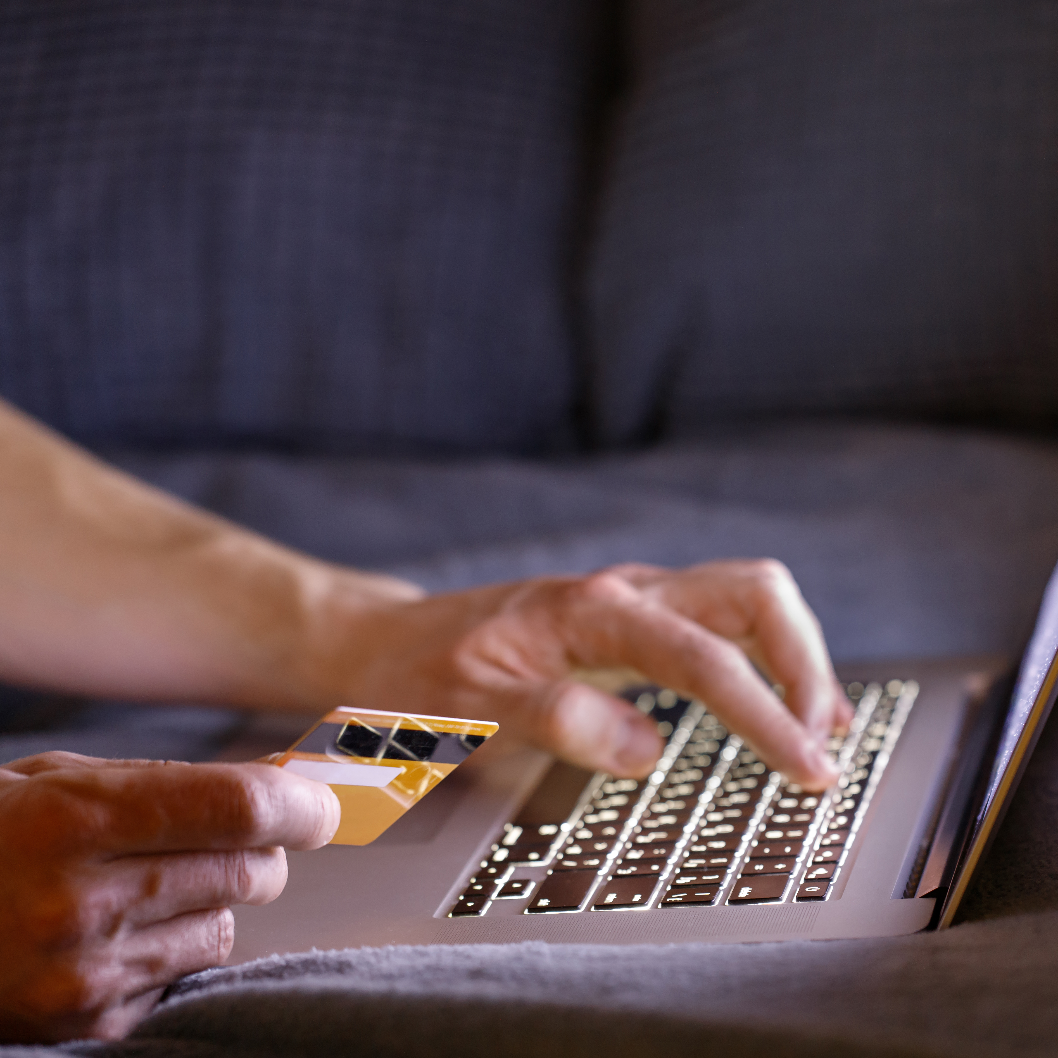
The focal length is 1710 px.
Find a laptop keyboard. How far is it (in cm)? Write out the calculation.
Location: (696, 822)
Endpoints: (455, 902), (887, 762)
Apparent size = √((887 − 455)² + (902 − 762)²) = 454 px
Real size ≈ 16.2 cm
Distance = focal length × real size ÷ apparent size = 1710 × 16.2 ÷ 454 = 61.0 cm
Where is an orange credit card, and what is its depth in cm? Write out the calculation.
Location: (381, 762)
Endpoints: (279, 766), (495, 732)
Apparent size = √((495 − 279)² + (766 − 732)²) = 219 px
Real size ≈ 6.5 cm
Distance = focal length × real size ÷ apparent size = 1710 × 6.5 ÷ 219 = 50.8 cm
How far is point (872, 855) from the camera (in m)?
0.585
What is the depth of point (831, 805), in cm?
63.3
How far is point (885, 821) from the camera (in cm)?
61.6
